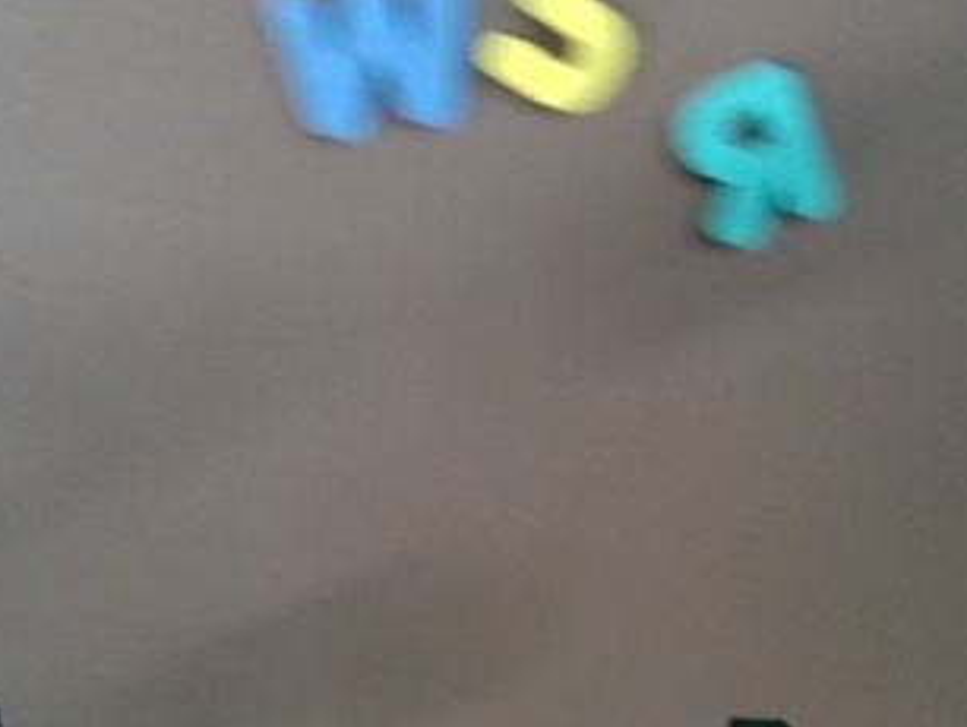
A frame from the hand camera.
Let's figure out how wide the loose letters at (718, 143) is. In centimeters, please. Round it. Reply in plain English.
The loose letters at (718, 143) measures 3 cm across.
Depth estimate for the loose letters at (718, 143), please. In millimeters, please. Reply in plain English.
The z-distance from the camera to the loose letters at (718, 143) is 259 mm.
